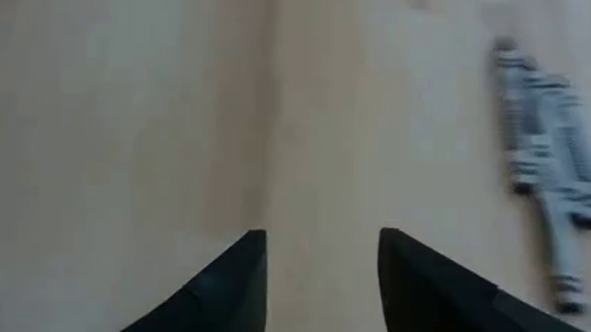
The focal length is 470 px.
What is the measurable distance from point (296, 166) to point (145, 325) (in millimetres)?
117

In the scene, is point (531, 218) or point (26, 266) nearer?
point (26, 266)

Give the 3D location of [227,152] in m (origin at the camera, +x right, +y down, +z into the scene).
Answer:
(-0.025, -0.005, 0.169)

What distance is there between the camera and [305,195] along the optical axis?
6.76 inches

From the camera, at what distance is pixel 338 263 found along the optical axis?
164 millimetres

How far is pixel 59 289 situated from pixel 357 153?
0.379 ft

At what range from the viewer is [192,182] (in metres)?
0.159

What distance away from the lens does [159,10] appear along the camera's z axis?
0.617 ft

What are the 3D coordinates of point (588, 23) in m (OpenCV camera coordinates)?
(0.178, -0.087, 0.293)

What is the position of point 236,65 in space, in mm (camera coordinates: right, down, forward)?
(-24, -40, 188)

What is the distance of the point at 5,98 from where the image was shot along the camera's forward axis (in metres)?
0.150

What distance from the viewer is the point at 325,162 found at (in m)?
0.181

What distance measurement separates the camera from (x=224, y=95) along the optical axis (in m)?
0.180

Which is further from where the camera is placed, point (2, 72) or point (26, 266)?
point (2, 72)

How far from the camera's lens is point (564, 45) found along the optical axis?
27.3cm

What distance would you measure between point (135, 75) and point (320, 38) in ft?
0.276

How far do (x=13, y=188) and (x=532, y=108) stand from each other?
0.720ft

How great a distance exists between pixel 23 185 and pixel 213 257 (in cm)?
6.2

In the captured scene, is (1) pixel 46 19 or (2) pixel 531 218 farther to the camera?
(2) pixel 531 218

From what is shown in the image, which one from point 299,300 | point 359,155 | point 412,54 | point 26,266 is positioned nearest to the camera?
point 26,266

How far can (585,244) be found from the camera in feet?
0.679

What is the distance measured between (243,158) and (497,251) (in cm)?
10.7

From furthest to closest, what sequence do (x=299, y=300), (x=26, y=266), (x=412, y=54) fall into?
(x=412, y=54) → (x=299, y=300) → (x=26, y=266)
